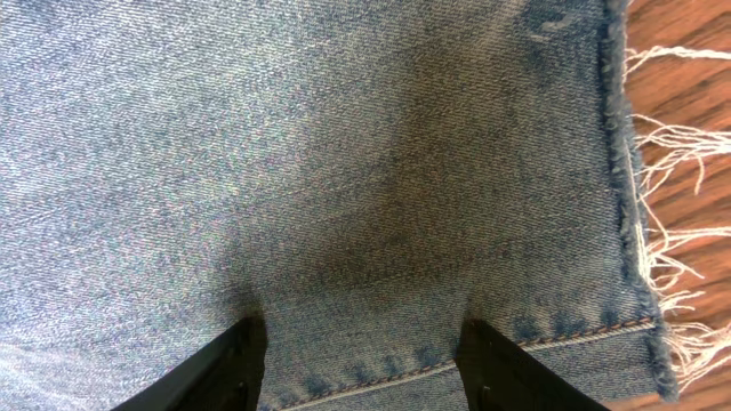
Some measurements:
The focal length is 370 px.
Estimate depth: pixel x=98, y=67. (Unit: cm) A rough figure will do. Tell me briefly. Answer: Measured from the camera, pixel x=98, y=67 is 8 centimetres away.
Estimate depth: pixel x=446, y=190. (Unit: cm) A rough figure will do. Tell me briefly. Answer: Measured from the camera, pixel x=446, y=190 is 9 centimetres away.
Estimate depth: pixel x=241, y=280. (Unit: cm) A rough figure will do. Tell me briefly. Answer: Measured from the camera, pixel x=241, y=280 is 10 centimetres away.
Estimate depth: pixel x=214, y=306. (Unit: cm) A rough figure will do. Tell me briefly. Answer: Measured from the camera, pixel x=214, y=306 is 10 centimetres away.
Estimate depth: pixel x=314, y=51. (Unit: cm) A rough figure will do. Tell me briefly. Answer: Measured from the camera, pixel x=314, y=51 is 8 centimetres away.
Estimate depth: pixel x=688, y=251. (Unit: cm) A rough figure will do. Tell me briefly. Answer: Measured from the camera, pixel x=688, y=251 is 8 centimetres away.
